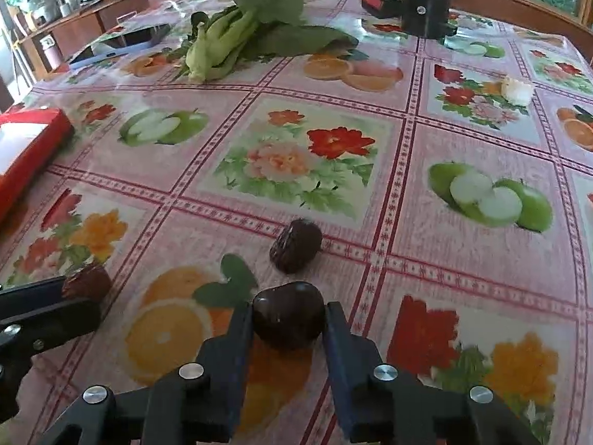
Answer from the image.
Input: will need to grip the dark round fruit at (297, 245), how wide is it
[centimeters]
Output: approximately 1.8 cm
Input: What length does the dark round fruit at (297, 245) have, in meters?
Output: approximately 0.026 m
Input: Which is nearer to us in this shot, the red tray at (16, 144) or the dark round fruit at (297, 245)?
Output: the dark round fruit
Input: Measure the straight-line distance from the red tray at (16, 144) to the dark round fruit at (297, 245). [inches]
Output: approximately 14.3 in
